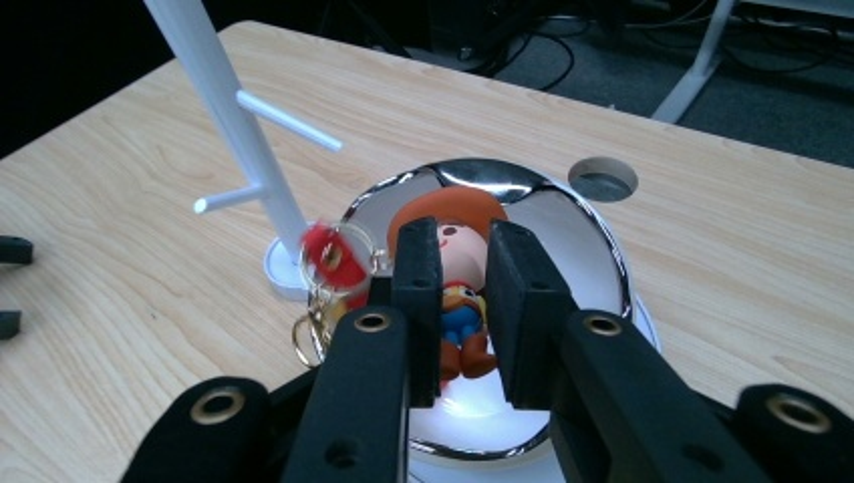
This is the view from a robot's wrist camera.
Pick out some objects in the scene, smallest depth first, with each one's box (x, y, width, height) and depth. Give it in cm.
silver metal bowl: [344, 159, 315, 304]; 16.5 cm
white plastic stand: [145, 0, 195, 300]; 17.5 cm

